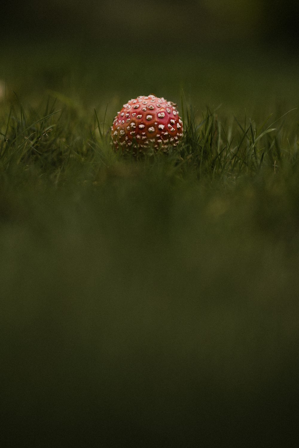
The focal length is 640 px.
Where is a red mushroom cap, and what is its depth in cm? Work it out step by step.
Position in the image: (147, 124)
Opposite edges: (111, 130), (181, 120)
Size in the image = √((181 - 111)² + (130 - 120)²) = 71 px
True size ≈ 6.9 cm
Depth = focal length · true size / size in the image = 640 · 6.9 / 71 = 62.2 cm
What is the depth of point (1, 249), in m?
0.469
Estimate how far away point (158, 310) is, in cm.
43.3
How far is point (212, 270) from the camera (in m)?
0.456
